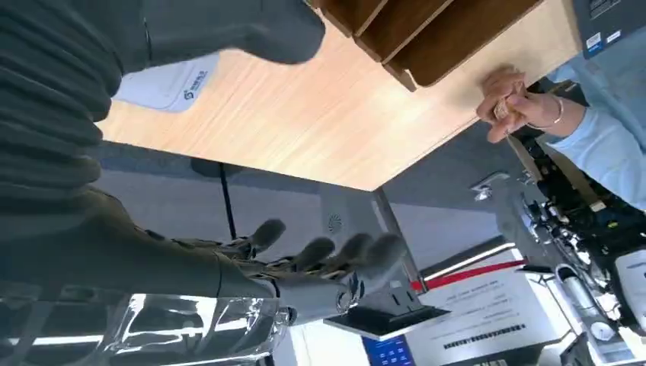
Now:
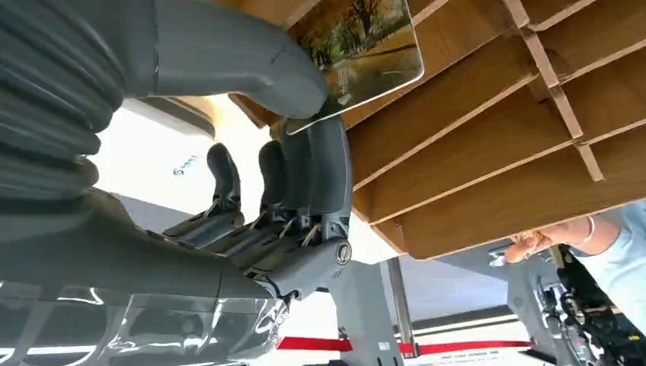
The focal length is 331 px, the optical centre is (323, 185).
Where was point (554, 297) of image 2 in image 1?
[538, 209]
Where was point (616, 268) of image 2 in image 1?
[588, 143]
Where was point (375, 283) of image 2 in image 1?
[375, 230]
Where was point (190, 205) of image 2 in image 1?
[198, 148]
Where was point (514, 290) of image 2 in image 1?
[502, 216]
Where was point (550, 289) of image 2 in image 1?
[534, 202]
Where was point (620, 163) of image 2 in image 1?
out of view
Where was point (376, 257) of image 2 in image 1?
[376, 182]
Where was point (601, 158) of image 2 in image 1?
out of view
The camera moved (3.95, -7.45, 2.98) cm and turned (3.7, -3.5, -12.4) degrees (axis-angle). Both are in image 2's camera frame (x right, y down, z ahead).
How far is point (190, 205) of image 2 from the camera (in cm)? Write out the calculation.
Match in image 1: (198, 148)
Lens distortion: small
With the camera's turn undone = (198, 148) rotated by (-3.7, 3.5, 12.4) degrees = (230, 147)
Disparity in y = 147 - 205 = -58 px
Pixels from centre = 147 - 185 = -38 px
Depth = (focal length × move down - pixels from centre × move ahead) / disparity = (331 × (-7.45) - (-38) × 2.98) / (-58) = (-2465.95 - (-113.24)) / (-58) = -2352.71 / (-58) = 40.6 cm
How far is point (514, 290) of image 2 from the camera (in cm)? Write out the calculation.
Match in image 1: (502, 216)
Lens distortion: small
With the camera's turn undone = (502, 216) rotated by (-3.7, 3.5, 12.4) degrees = (517, 281)
Disparity in y = 281 - 290 = -9 px, too small to triangulate
Depth ≈ 301.5 cm
